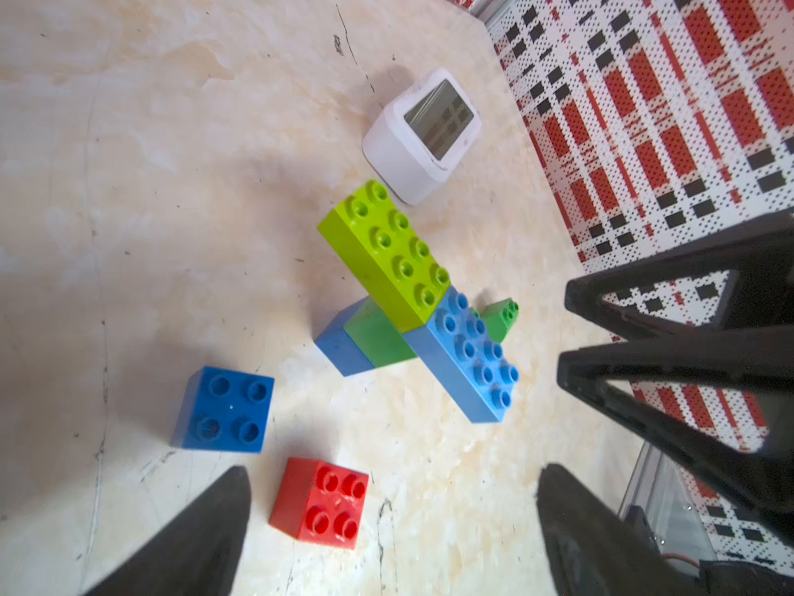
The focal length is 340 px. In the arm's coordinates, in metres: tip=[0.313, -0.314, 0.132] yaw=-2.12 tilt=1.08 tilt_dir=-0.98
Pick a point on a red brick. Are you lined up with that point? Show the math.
Red brick: at (318, 503)
Going straight down, the gripper lands at: (257, 478)
Gap right in the image ≈ 0.019 m
Gap up in the image ≈ -0.010 m
Image right, in the arm's axes = (cos(yaw), sin(yaw)) = (cos(-2.12), sin(-2.12)) = (-0.522, -0.853)
Image up, in the arm's axes = (-sin(yaw), cos(yaw)) = (0.853, -0.522)
Move = gap right · image right + gap up · image up = 0.019 · (-0.522, -0.853) + (-0.010) · (0.853, -0.522) = (-0.018, -0.011) m
Target = tip + move = (0.313, -0.314) + (-0.018, -0.011) = (0.295, -0.325) m
Length of the move = √((-0.018)² + (-0.011)²) = 0.021 m
Lined up (within 0.02 m)? 0.021 ≥ 0.02, so no
